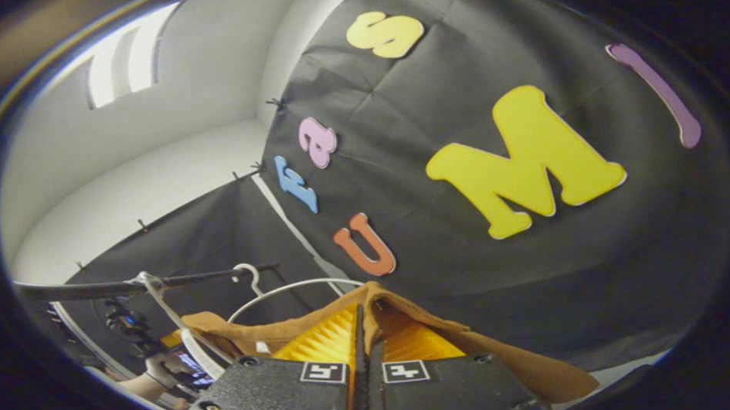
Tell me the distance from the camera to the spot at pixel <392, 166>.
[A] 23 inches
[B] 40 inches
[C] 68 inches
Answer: A
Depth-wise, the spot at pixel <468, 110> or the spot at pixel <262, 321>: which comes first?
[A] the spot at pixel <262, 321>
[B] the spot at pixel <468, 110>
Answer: B
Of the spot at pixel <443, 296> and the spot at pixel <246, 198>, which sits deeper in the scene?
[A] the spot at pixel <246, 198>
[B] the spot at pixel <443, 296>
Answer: A
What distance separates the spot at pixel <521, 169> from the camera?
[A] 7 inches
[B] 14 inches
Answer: B
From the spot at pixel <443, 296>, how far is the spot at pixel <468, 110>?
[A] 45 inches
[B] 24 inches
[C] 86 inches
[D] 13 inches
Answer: B
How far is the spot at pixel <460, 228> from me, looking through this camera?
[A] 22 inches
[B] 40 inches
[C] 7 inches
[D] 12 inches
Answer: A
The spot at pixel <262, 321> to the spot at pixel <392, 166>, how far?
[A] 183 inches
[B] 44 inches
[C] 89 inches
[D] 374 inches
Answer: B
